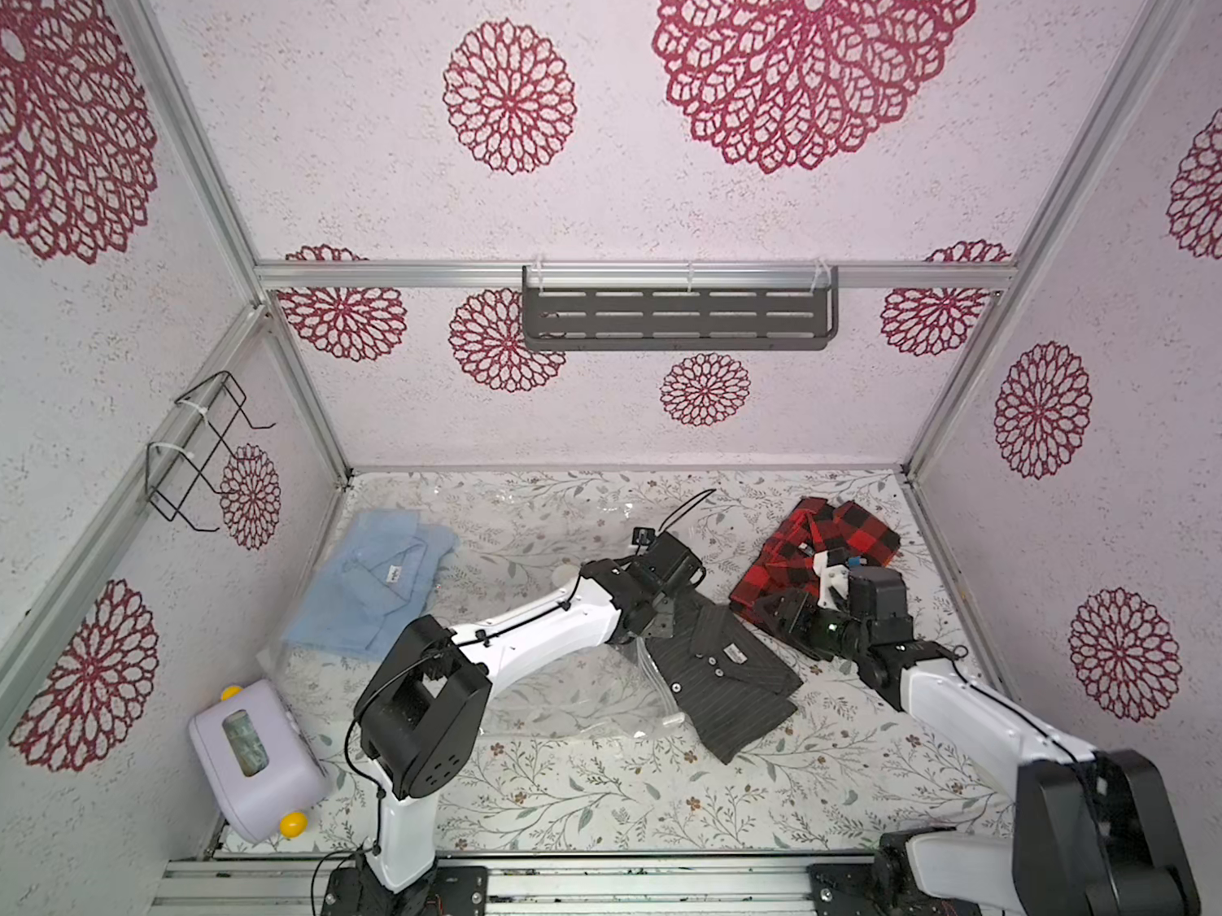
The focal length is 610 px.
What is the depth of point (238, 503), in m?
0.943
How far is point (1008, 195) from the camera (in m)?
0.874
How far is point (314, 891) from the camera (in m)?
0.718
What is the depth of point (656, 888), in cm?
76.9
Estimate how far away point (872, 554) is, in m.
1.066
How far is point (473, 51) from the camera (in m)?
0.744
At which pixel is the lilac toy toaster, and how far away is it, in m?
(261, 772), 0.763 m
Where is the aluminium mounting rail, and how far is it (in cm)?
(582, 904), 76.6 cm
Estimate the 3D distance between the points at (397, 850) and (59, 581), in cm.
43.9
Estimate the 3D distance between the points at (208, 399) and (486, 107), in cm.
53.2
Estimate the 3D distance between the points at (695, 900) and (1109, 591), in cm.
68.6
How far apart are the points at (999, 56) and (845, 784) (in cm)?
96.2
